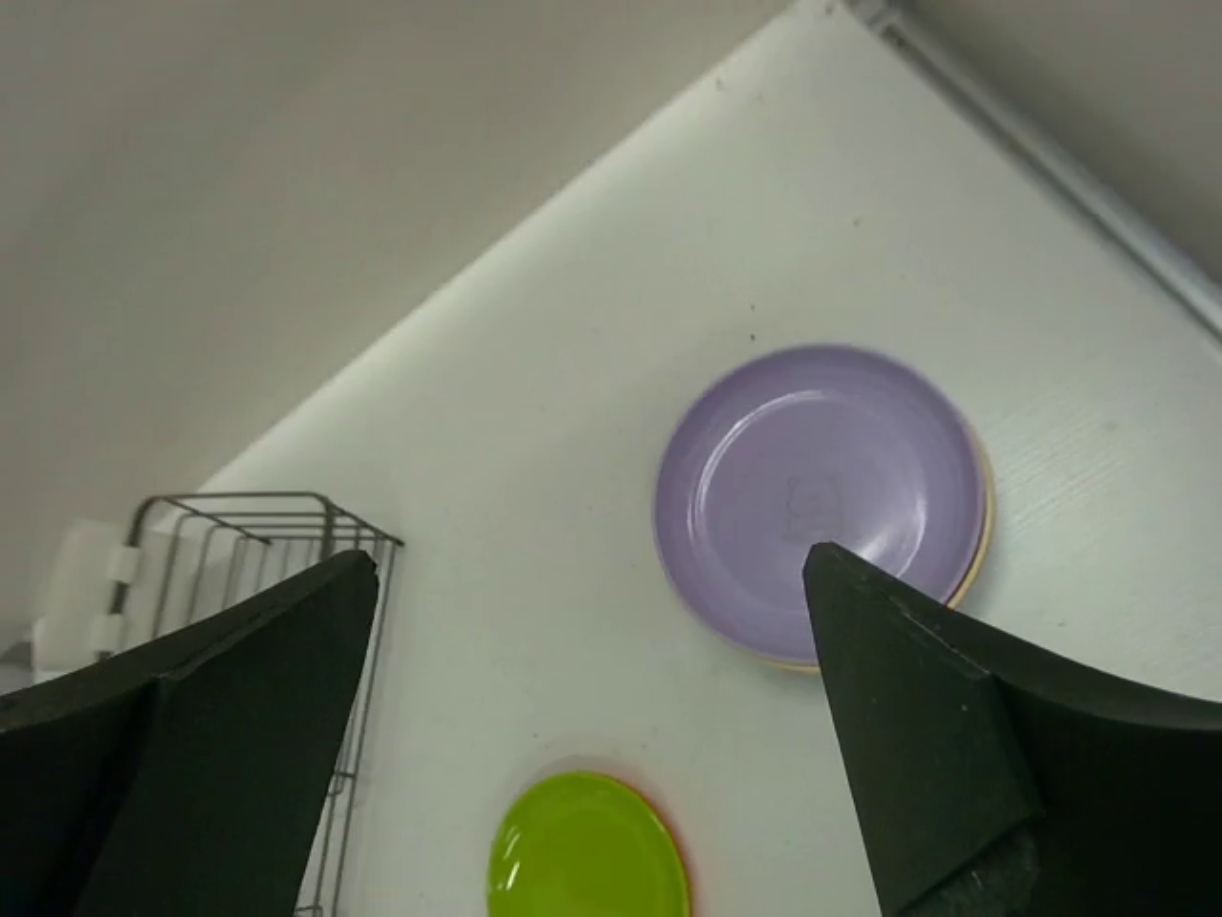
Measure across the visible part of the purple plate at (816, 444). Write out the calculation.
True size ~ 20.2 cm
Edge pixels: (667, 570), (966, 424)
Size in pixels = sqrt((966 - 667)**2 + (570 - 424)**2) = 333 px
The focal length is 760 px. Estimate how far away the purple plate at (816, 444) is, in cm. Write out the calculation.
Distance from the camera = focal length * true size / size in pixels = 760 * 20.2 / 333 = 46.1 cm
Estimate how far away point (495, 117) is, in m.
0.584
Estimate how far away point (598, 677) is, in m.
0.536
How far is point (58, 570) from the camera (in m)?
0.624
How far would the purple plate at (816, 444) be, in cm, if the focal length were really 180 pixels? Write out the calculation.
Distance from the camera = focal length * true size / size in pixels = 180 * 20.2 / 333 = 10.9 cm
